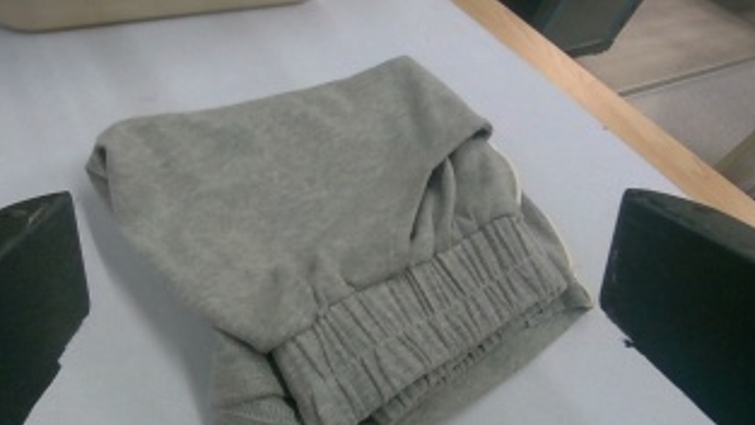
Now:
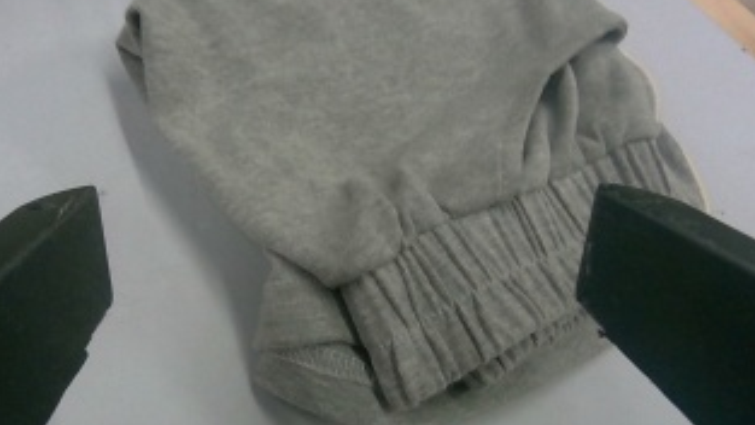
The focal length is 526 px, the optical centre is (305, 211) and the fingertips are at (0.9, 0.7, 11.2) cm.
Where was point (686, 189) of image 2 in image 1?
[551, 250]
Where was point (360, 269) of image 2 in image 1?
[283, 336]
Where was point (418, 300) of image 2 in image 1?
[332, 357]
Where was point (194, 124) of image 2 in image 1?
[151, 230]
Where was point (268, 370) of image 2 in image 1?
[218, 424]
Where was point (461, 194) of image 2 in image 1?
[363, 271]
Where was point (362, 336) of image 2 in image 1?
[290, 390]
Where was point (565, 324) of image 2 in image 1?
[455, 366]
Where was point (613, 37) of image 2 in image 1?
[483, 134]
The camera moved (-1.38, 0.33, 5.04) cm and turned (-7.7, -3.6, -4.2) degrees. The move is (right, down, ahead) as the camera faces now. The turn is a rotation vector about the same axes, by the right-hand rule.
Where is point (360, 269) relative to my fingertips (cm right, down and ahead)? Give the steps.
Match in image 1: (283, 336)
Lens distortion: small
Corrected for the turn = (283, 336) rotated by (7.7, 3.6, 4.2) degrees = (310, 262)
Shift in x = 310 - 360 = -50 px
Pixels from centre = 310 - 305 = 5 px
Depth = (focal length · move right - pixels from centre · move ahead) / shift = (526 · (-1.38) - 5 · 5.04) / (-50) = (-725.88 - 25.2) / (-50) = -751.08 / (-50) = 15.0 cm
Right of the camera = (x - centre x) · depth / focal length = (360 - 305) · 15.0 / 526 = 1.6 cm
Down from the camera = (y - centre y) · depth / focal length = (269 - 211) · 15.0 / 526 = 1.7 cm
From the fingertips = (right, down, depth) - fingertips = (1.6, 1.7, 15.0) - (0.9, 0.7, 11.2) = (0.7, 1.0, 3.8) cm
Would the fingertips close on that exact spot? no
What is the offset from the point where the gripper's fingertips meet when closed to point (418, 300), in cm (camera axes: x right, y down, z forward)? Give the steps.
Match in image 1: (332, 357)
Lens distortion: small
Corrected for the turn = (332, 357) rotated by (7.7, 3.6, 4.2) degrees = (356, 286)
Shift in x = 356 - 418 = -62 px
Pixels from centre = 356 - 305 = 51 px
Depth = (focal length · move right - pixels from centre · move ahead) / shift = (526 · (-1.38) - 51 · 5.04) / (-62) = (-725.88 - 257.04) / (-62) = -982.92 / (-62) = 15.9 cm
Right of the camera = (x - centre x) · depth / focal length = (418 - 305) · 15.9 / 526 = 3.4 cm
Down from the camera = (y - centre y) · depth / focal length = (300 - 211) · 15.9 / 526 = 2.7 cm
From the fingertips = (right, down, depth) - fingertips = (3.4, 2.7, 15.9) - (0.9, 0.7, 11.2) = (2.5, 2.0, 4.7) cm
Would the fingertips close on that exact spot? no
